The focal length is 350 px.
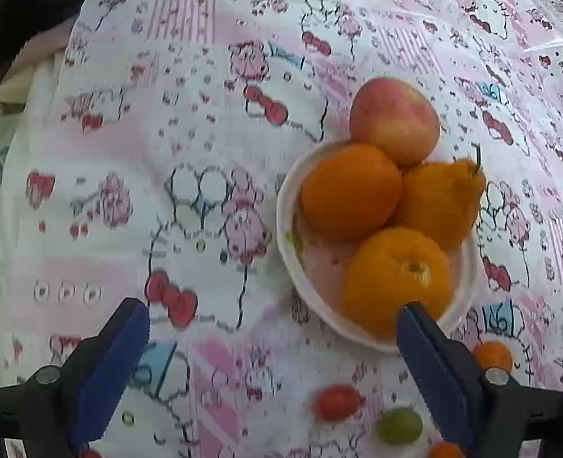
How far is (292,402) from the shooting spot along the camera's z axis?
22.7 cm

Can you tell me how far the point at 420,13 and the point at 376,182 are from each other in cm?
45.2

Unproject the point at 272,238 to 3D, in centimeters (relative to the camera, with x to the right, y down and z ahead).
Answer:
(-0.7, 0.8, 27.6)

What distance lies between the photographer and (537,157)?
0.403 meters

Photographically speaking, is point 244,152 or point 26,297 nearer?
point 26,297

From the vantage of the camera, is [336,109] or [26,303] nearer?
[26,303]

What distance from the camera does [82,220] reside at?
23.9cm

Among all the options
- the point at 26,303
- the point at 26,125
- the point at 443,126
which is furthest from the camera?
the point at 443,126

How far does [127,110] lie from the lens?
28.8 centimetres

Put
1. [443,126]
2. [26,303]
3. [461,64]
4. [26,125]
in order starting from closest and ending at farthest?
[26,303] < [26,125] < [443,126] < [461,64]

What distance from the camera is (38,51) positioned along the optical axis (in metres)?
0.286

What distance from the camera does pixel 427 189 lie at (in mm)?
253

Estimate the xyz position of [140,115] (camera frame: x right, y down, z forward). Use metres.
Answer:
(-0.131, -0.105, 0.290)

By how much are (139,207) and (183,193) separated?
3.8 cm

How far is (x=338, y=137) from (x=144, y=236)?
210 mm

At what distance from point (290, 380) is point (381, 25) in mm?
499

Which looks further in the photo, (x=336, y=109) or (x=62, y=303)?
(x=336, y=109)

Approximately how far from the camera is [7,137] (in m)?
0.483

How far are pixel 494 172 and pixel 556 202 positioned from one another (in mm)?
125

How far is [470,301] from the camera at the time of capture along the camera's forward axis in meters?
0.269

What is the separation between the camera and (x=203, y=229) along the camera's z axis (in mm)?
267

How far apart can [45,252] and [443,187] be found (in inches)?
12.40

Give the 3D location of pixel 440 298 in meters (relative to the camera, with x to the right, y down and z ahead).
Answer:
(0.109, 0.049, 0.216)
